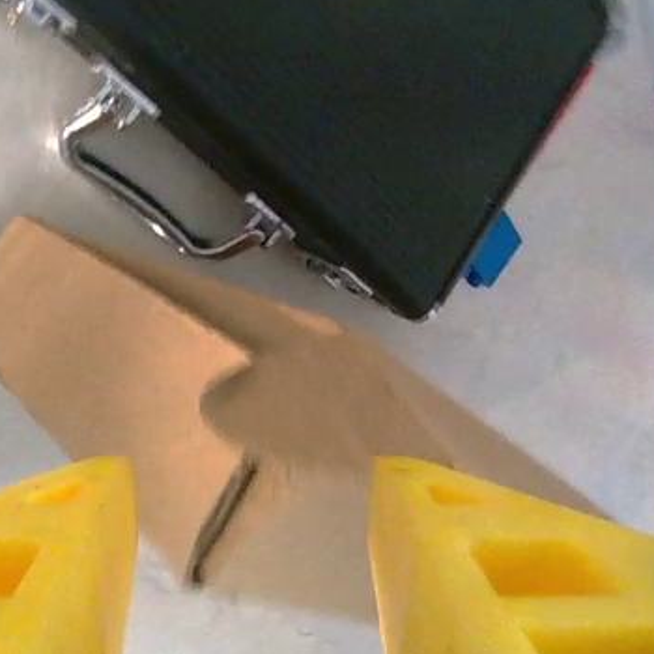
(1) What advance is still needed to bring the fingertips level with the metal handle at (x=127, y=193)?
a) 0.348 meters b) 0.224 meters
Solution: b
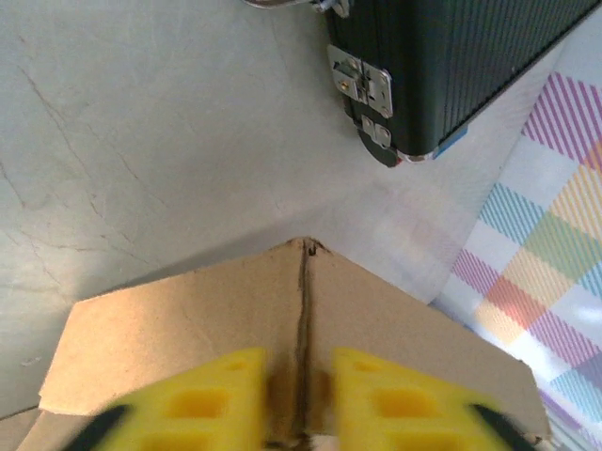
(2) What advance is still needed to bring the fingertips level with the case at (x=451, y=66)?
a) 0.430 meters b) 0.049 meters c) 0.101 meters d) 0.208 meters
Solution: c
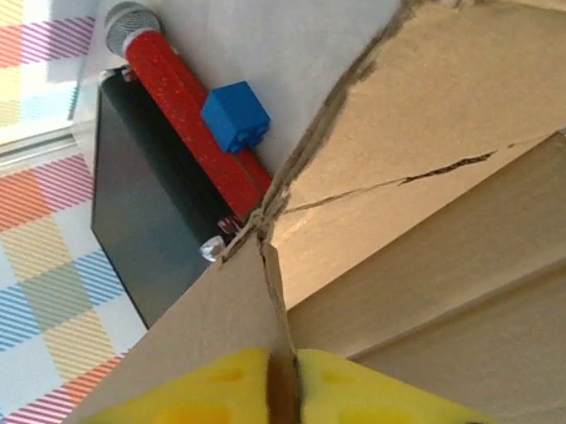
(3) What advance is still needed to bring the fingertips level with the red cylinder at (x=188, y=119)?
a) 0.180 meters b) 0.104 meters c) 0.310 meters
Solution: c
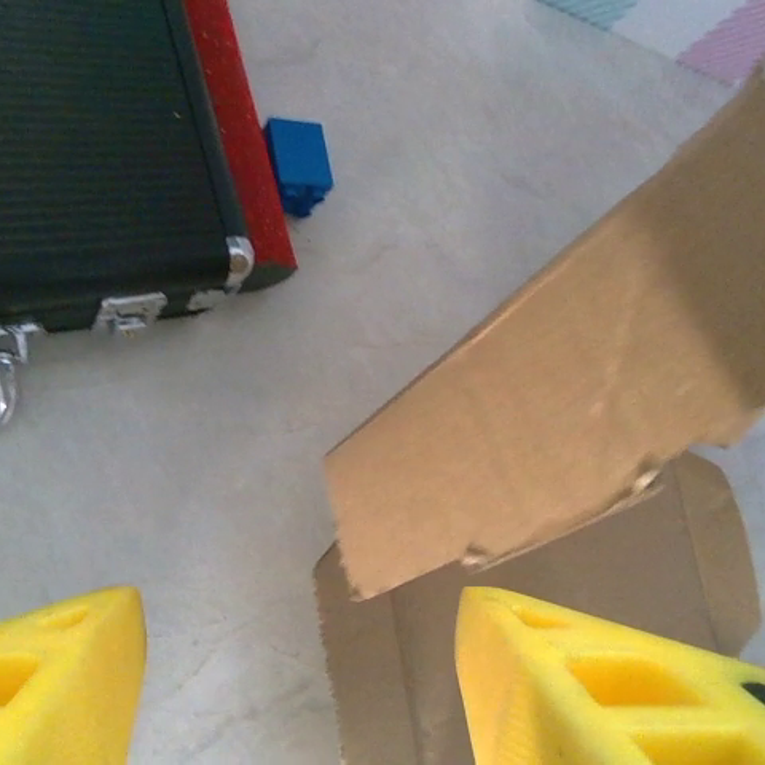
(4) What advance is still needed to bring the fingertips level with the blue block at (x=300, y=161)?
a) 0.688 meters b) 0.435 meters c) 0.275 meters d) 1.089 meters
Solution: c
